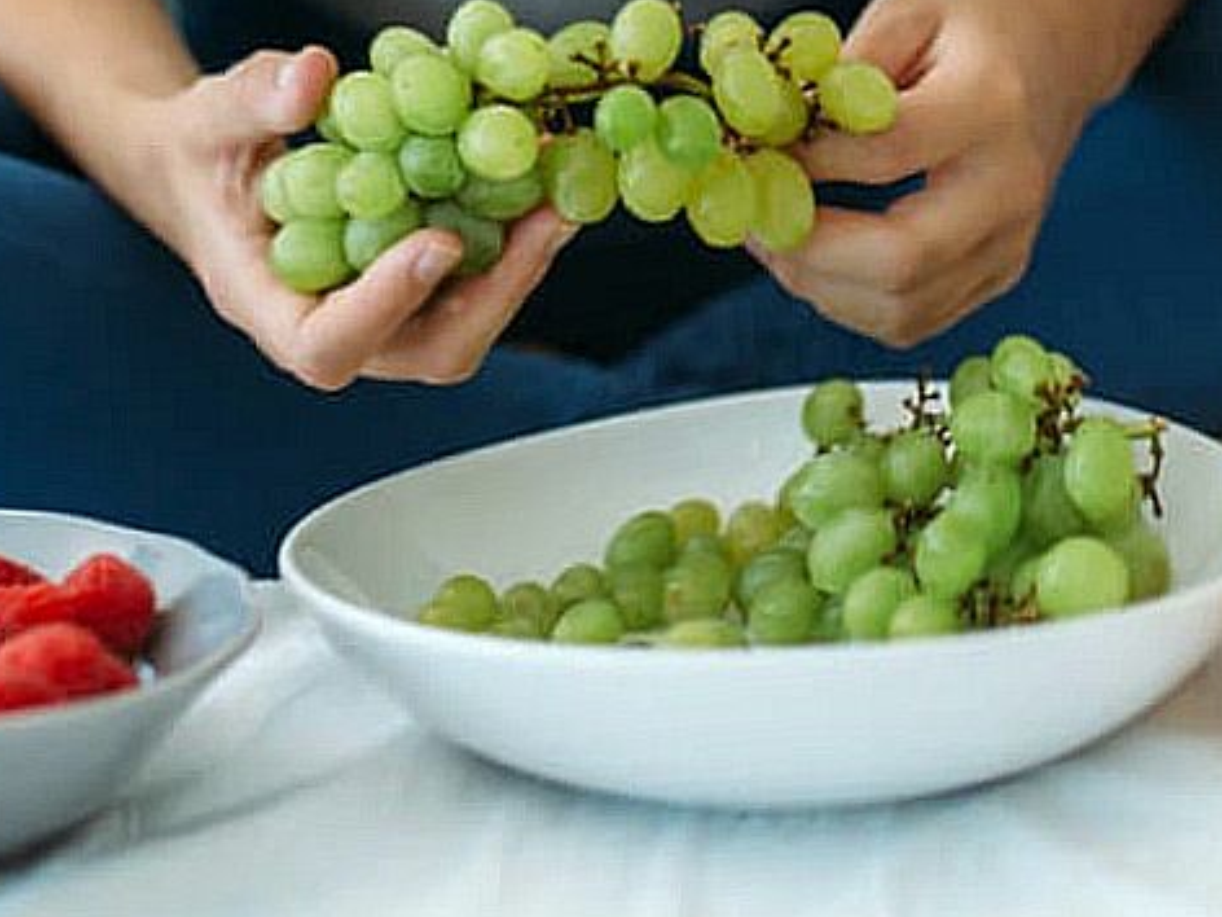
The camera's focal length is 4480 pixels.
the bunch of green grapes at (878, 532) range from camera = 116.3 centimeters
physical length of the white bowl at (749, 690) = 23.3 centimeters
the bunch of green grapes at (878, 532) estimated length = 19.8 centimeters
